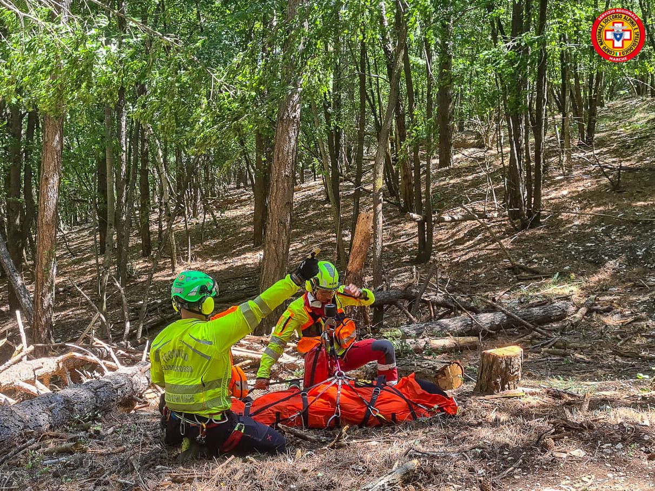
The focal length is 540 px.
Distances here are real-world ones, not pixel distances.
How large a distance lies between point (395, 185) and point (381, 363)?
12143mm

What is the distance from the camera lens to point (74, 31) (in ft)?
26.6

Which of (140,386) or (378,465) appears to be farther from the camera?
(140,386)

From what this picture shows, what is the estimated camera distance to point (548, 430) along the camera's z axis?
3.94 m

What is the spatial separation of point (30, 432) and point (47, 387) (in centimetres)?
207

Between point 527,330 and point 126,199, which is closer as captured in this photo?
point 527,330

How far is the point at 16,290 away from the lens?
945 centimetres

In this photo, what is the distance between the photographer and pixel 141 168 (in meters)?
16.3

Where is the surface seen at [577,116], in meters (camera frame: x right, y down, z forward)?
(8.65, -4.46, 18.61)

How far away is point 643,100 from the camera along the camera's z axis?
1892cm

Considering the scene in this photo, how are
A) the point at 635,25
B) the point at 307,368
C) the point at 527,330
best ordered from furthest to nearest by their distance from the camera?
the point at 635,25 → the point at 527,330 → the point at 307,368

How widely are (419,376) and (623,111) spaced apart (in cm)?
1905

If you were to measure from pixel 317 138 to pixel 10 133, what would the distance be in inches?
338

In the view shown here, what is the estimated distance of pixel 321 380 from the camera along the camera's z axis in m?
5.30

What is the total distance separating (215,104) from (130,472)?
19.4 feet

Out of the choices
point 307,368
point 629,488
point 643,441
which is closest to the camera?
point 629,488

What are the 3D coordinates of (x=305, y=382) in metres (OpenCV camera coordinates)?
(-0.22, 1.37, 5.38)

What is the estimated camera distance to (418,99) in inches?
757

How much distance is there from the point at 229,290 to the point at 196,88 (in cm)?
621

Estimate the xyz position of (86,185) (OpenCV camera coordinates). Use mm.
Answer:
(-10699, -2657, 23906)

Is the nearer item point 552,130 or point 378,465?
point 378,465

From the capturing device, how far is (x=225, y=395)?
158 inches

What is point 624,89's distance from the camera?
28125 mm
